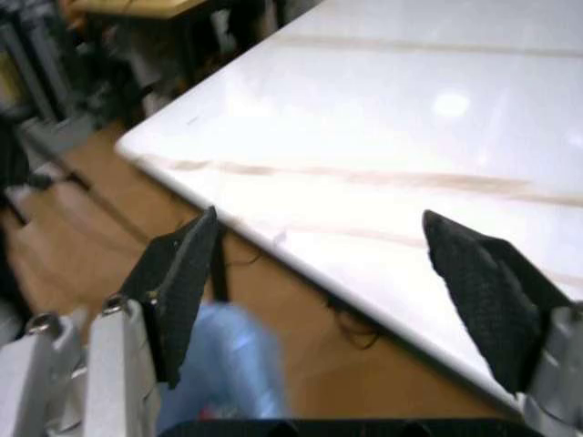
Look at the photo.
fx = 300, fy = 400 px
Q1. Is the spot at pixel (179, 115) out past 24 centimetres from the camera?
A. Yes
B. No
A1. A

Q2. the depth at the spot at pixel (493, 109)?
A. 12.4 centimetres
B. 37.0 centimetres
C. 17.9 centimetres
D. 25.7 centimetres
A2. B

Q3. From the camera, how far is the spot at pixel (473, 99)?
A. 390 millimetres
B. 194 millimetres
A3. A

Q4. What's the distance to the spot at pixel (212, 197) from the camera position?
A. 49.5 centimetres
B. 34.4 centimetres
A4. B

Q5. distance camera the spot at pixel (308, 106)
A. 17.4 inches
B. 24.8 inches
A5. A

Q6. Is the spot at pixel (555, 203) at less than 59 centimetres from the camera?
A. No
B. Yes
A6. B

